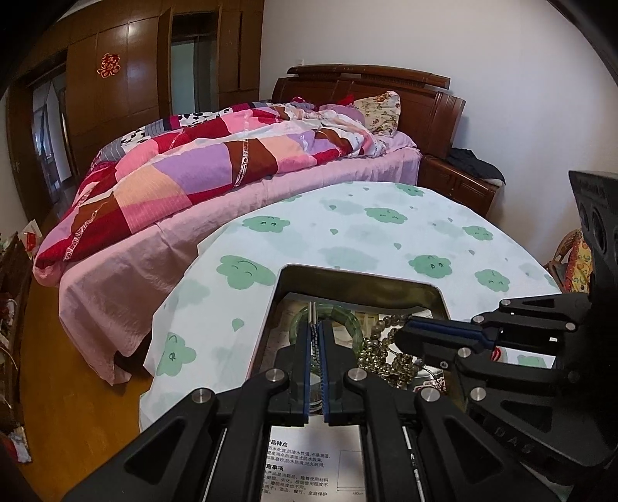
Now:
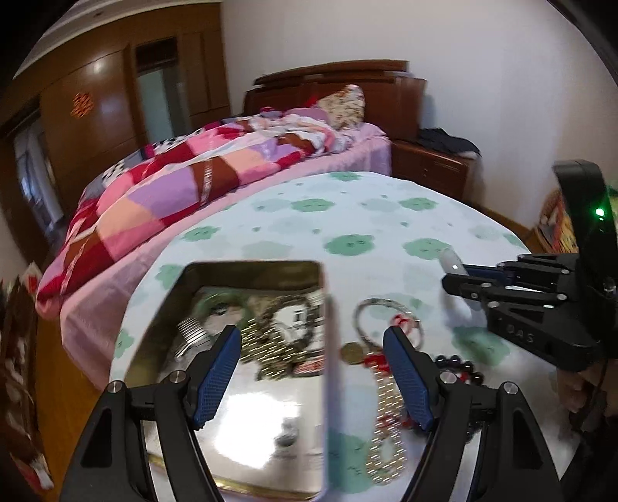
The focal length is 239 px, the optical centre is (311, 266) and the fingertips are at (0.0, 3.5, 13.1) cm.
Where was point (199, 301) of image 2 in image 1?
[292, 311]
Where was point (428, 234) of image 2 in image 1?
[491, 266]
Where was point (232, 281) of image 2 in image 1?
[321, 290]
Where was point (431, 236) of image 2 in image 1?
[493, 268]
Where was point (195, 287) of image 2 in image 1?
[283, 292]
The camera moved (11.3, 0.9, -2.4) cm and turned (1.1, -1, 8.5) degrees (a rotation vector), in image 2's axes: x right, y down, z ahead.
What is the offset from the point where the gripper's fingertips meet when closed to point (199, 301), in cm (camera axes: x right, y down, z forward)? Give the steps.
In image 1: (292, 311)
Lens distortion: too large to triangulate
Depth by eye: about 22.5 cm
Right of the camera: about -11.5 cm
Down from the camera: about 3.7 cm
From the fingertips = (right, down, depth) - fingertips = (-11.5, 3.7, 22.5) - (0.0, 3.5, 13.1) = (-11.5, 0.2, 9.4) cm
Is that point where the fingertips would close? no
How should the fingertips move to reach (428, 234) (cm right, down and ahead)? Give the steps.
In image 1: (491, 266)
Lens distortion: too large to triangulate
Depth by eye: about 31.2 cm
Right of the camera: about 16.9 cm
Down from the camera: about -4.6 cm
From the fingertips = (right, down, depth) - fingertips = (16.9, -4.6, 31.2) - (0.0, 3.5, 13.1) = (16.9, -8.1, 18.1) cm
Is that point where the fingertips would close? no
